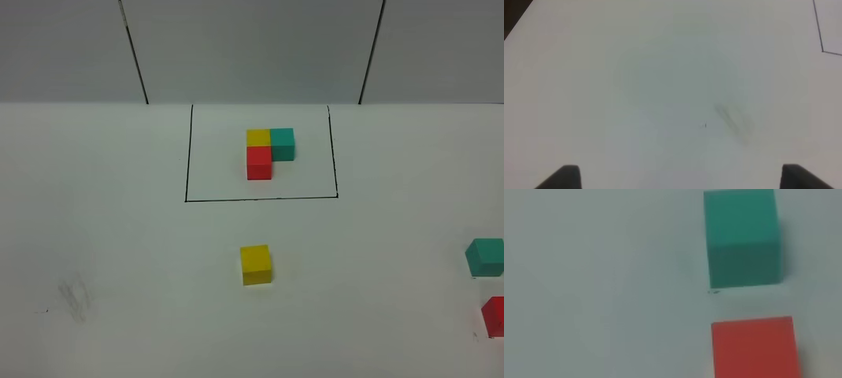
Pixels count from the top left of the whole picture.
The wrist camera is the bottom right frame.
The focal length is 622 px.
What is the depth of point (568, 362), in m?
0.389
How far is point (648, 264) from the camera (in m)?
0.427
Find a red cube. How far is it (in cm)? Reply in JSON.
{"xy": [754, 371], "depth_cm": 33.1}
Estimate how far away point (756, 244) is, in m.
0.376
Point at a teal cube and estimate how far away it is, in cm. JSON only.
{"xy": [740, 236], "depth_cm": 37.6}
